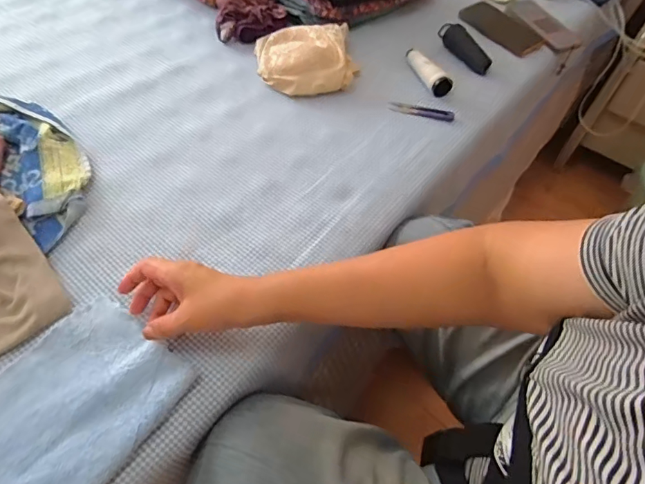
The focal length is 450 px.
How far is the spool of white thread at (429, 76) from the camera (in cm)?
78.0
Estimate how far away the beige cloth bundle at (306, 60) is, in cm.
75.3
